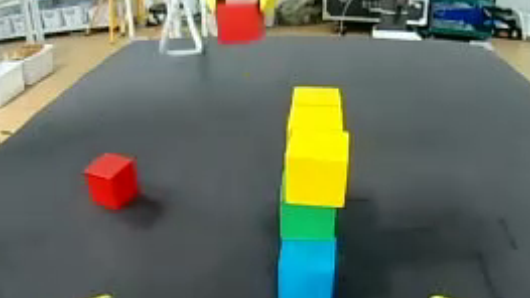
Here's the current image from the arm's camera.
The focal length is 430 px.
Is the yellow cube seen at (317, 164) more than 16 mm wide, edge to edge? True or false?
True.

Which one is more distant from the lens: the yellow cube seen at (317, 164) or the red cube seen at (109, 178)? Use a full sentence.
Comparing the red cube seen at (109, 178) and the yellow cube seen at (317, 164), the more distant object is the red cube.

Tell me how far it is between the yellow cube seen at (317, 164) and the red cube seen at (109, 178). In mm, please. Use a full sentence.
Between the yellow cube seen at (317, 164) and the red cube seen at (109, 178), the distance is 174 mm.

